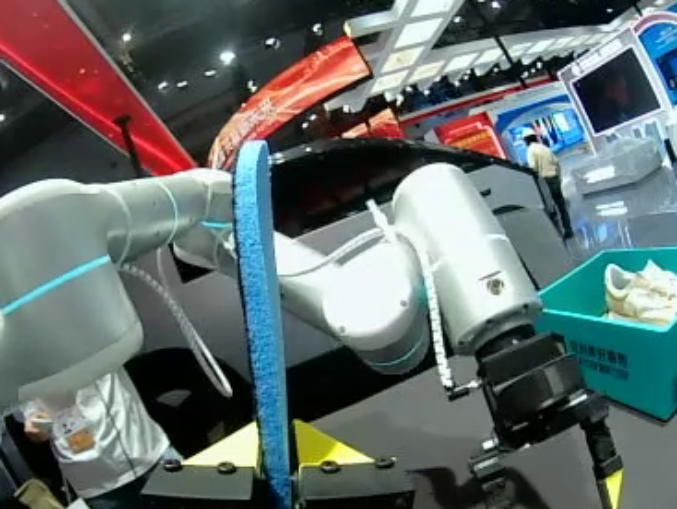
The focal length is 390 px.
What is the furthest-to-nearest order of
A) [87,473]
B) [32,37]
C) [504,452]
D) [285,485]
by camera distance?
[32,37]
[87,473]
[504,452]
[285,485]

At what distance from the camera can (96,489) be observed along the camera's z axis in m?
0.835

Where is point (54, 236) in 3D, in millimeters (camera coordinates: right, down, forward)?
(-236, -19, 265)

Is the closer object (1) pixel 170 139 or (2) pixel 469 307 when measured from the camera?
(2) pixel 469 307

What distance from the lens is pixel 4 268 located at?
234 millimetres

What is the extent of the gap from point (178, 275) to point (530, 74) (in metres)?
8.453

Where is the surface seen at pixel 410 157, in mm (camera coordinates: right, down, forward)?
(537, -708, 2785)

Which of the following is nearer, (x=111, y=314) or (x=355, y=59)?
(x=111, y=314)

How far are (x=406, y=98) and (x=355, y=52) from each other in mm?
1729

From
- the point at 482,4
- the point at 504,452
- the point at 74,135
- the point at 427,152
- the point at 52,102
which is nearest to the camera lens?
the point at 504,452

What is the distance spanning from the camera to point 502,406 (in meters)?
0.259

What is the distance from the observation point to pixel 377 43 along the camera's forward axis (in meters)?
6.667

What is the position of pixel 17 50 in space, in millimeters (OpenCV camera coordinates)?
(-4144, -2938, 3413)

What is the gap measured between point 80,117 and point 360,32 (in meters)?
4.986

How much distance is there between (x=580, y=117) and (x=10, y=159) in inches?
412.85

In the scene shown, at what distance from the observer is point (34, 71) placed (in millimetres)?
3867

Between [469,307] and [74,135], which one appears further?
[74,135]

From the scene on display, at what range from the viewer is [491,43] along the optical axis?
23.161 feet

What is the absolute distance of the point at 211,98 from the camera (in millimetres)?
6435

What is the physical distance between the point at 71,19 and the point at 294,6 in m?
3.502

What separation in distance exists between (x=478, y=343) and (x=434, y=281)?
7.1 centimetres

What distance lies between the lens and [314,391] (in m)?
2.622

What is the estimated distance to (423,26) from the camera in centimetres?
653.4
